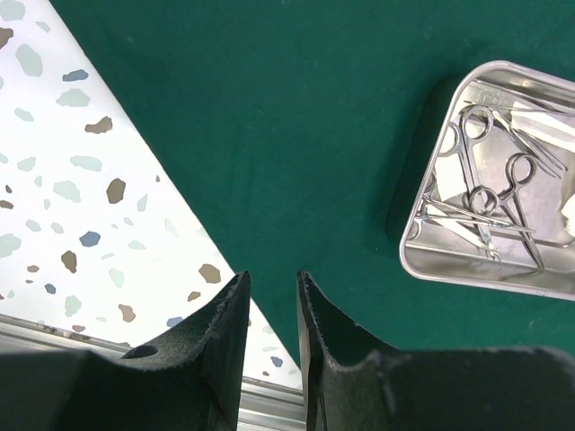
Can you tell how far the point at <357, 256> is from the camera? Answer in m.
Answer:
0.304 metres
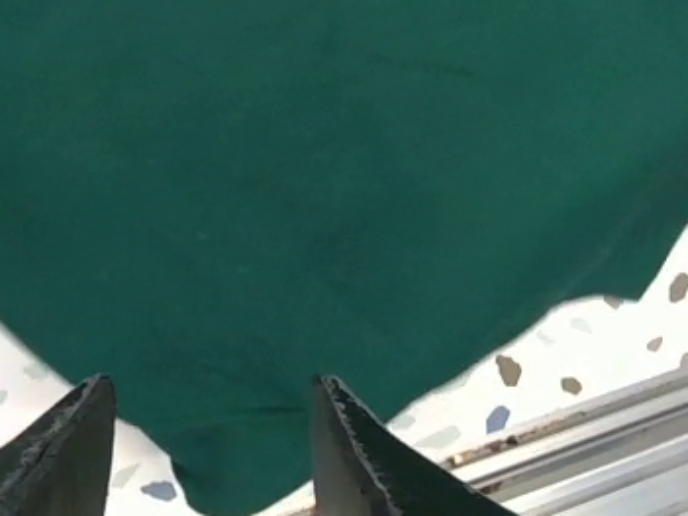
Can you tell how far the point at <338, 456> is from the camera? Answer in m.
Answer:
0.107 metres
